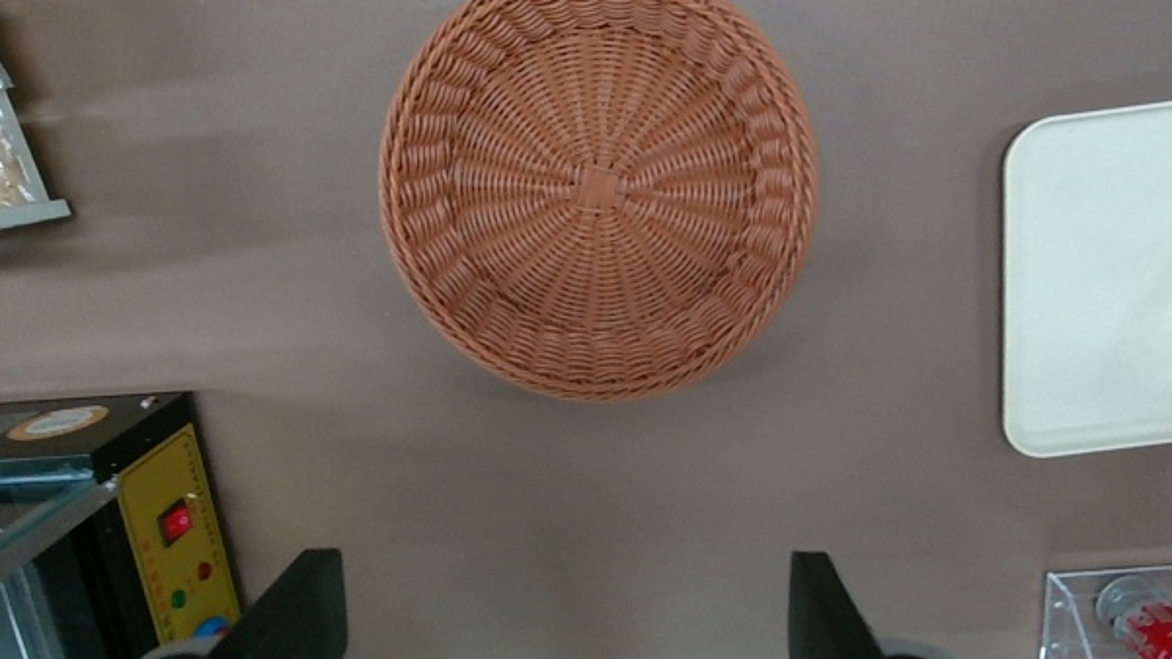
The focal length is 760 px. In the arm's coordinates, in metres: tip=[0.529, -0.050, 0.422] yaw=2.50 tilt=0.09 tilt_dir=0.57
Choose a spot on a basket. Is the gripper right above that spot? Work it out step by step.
Basket: pixel (599, 139)
Where the gripper would land: (625, 255)
Error right in the image ≈ -0.018 m
Error up in the image ≈ 0.084 m
Image right, in the arm's axes = (cos(yaw), sin(yaw)) = (cos(2.50), sin(2.50)) = (-0.801, 0.598)
Image up, in the arm's axes = (-sin(yaw), cos(yaw)) = (-0.598, -0.801)
Move = error right × image right + error up × image up = -0.018 × (-0.801, 0.598) + 0.084 × (-0.598, -0.801) = (-0.036, -0.078) m
New position = tip + move = (0.529, -0.050) + (-0.036, -0.078) = (0.493, -0.128) m
Length of the move = √((-0.036)² + (-0.078)²) = 0.086 m
Lined up (within 0.02 m)? 0.086 ≥ 0.02, so no
